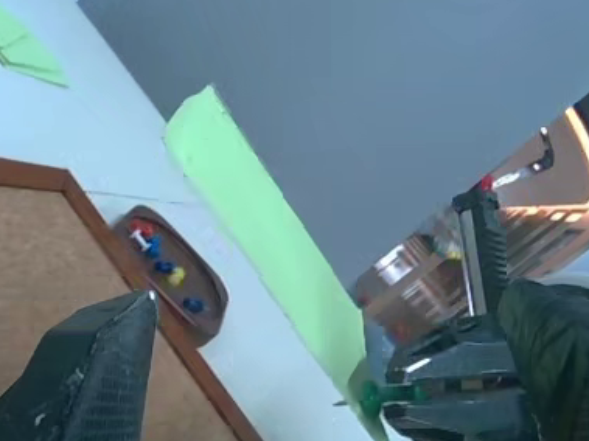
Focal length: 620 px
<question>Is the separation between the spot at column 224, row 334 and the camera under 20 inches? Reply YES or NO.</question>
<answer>YES</answer>
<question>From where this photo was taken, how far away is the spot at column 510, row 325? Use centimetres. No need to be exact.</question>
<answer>10</answer>
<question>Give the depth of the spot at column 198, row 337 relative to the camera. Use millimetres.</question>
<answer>353</answer>
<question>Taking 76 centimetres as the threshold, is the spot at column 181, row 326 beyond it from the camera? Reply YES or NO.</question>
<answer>NO</answer>
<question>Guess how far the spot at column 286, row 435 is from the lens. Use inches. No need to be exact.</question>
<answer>15</answer>
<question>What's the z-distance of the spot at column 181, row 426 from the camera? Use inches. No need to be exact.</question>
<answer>10</answer>
